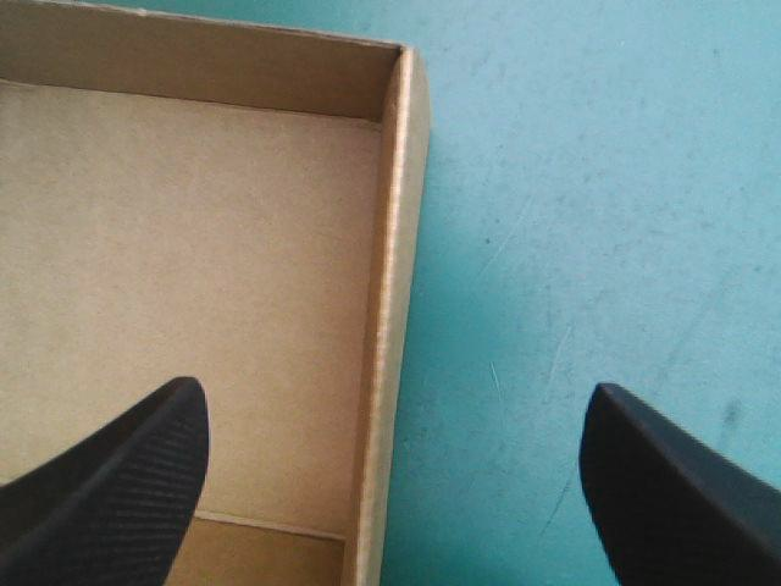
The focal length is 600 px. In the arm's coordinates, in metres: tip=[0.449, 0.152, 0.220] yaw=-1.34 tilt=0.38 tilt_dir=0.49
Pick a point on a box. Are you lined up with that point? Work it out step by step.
Box: at (212, 180)
Where the gripper would land: (420, 341)
Gap right in the picture: about -0.089 m
Gap up in the picture: about 0.065 m
Picture right, in the arm's axes = (cos(yaw), sin(yaw)) = (cos(-1.34), sin(-1.34)) = (0.229, -0.973)
Picture up, in the arm's axes = (-sin(yaw), cos(yaw)) = (0.973, 0.229)
Move = gap right * picture right + gap up * picture up = -0.089 * (0.229, -0.973) + 0.065 * (0.973, 0.229) = (0.043, 0.101) m
Target = tip + move = (0.449, 0.152) + (0.043, 0.101) = (0.492, 0.253) m
Length of the move = sqrt(0.043^2 + 0.101^2) = 0.110 m
Lined up (within 0.02 m)? 0.110 >= 0.02, so no
